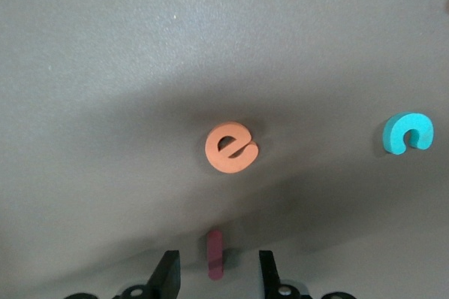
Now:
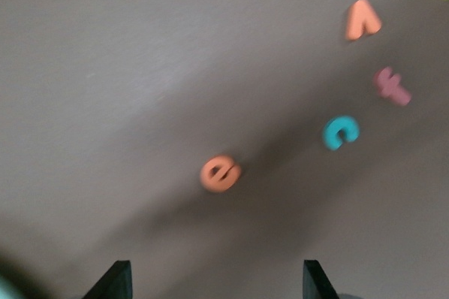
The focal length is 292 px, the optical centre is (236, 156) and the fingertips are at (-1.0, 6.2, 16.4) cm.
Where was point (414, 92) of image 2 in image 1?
out of view
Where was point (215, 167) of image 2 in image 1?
[225, 137]
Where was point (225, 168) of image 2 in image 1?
[238, 143]
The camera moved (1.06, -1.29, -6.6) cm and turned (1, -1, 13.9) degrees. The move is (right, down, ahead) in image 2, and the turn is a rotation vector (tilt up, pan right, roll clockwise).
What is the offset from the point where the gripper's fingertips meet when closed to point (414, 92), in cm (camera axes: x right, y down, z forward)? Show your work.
Same point in image 1: out of view, so can't triangulate
Estimated depth ≈ 22.5 cm
Right of the camera = (x - centre x) * depth / focal length = (414 - 236) * 22.5 / 292 = 13.7 cm
Down from the camera = (y - centre y) * depth / focal length = (92 - 156) * 22.5 / 292 = -4.9 cm
From the fingertips = (right, down, depth) - fingertips = (13.7, -4.9, 22.5) - (-1.0, 6.2, 16.4) = (14.7, -11.1, 6.1) cm
Between the fingers? no
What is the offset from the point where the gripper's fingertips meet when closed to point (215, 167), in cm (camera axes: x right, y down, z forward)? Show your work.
Same point in image 1: (225, 137)
Lens distortion: small
Without the rotation = (225, 137) rotated by (-1, 1, -13.9) degrees = (226, 145)
Disparity in y = 145 - 167 = -22 px
Pixels from centre = 145 - 156 = -11 px
Depth = (focal length * move down - pixels from centre * move ahead) / disparity = (292 * (-1.29) - (-11) * (-6.6)) / (-22) = (-376.68 - 72.6) / (-22) = -449.28 / (-22) = 20.4 cm
Right of the camera = (x - centre x) * depth / focal length = (215 - 236) * 20.4 / 292 = -1.5 cm
Down from the camera = (y - centre y) * depth / focal length = (167 - 156) * 20.4 / 292 = 0.8 cm
From the fingertips = (right, down, depth) - fingertips = (-1.5, 0.8, 20.4) - (-1.0, 6.2, 16.4) = (-0.5, -5.4, 4.0) cm
Between the fingers? no
